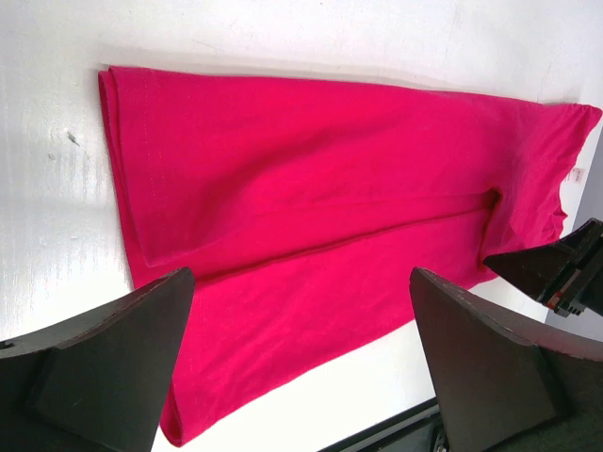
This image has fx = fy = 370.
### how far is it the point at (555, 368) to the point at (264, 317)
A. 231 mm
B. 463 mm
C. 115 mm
A. 231 mm

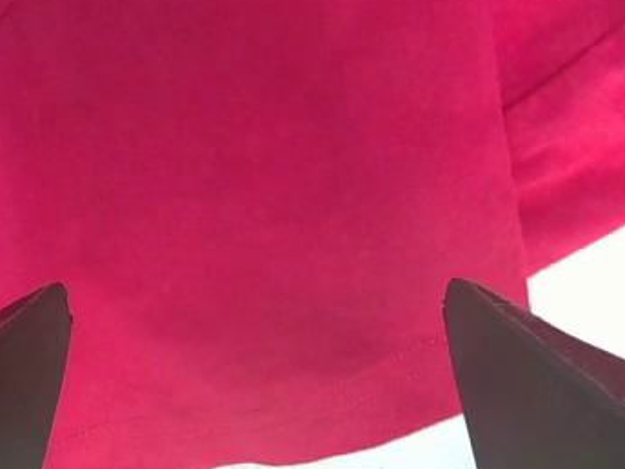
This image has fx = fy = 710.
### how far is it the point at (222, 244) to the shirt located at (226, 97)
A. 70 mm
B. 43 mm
B. 43 mm

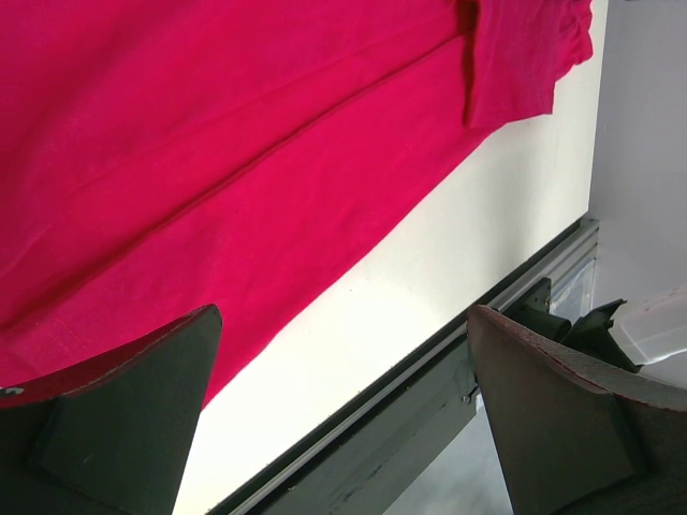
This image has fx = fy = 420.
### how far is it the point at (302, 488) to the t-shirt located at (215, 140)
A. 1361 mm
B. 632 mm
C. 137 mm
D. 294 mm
D. 294 mm

